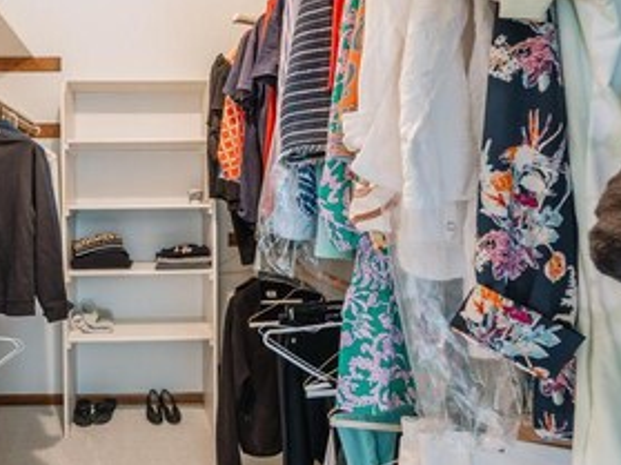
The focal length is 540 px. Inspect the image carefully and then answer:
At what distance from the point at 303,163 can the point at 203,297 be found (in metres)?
1.76

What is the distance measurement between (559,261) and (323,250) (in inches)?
19.4

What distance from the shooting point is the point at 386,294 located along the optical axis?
1091 mm

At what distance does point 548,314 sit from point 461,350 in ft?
0.92

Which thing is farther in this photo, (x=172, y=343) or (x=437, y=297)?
(x=172, y=343)

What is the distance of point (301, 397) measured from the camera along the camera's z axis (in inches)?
64.5

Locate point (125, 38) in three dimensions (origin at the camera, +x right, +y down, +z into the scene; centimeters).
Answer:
(-94, -100, 258)

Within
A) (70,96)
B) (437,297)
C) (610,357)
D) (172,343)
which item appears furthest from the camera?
(172,343)

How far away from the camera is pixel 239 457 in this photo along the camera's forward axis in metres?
2.08

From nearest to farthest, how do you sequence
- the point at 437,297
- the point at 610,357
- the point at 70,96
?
the point at 610,357, the point at 437,297, the point at 70,96

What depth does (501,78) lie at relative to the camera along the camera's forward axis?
0.70 m

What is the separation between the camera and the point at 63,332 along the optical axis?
2400 millimetres

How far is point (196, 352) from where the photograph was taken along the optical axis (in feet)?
9.40

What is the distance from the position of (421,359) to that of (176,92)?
2121 millimetres

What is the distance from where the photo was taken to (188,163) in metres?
2.77

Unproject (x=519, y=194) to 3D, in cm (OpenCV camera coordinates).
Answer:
(22, -5, 70)

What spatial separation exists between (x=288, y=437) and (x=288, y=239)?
0.64 m

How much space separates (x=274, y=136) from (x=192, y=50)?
159cm

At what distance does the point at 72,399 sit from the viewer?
96.0 inches

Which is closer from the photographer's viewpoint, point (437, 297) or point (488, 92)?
point (488, 92)

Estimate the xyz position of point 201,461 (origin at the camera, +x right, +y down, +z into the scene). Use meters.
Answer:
(-0.48, 0.96, 2.28)

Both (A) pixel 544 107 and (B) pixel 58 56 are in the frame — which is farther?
(B) pixel 58 56

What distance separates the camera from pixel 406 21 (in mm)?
788
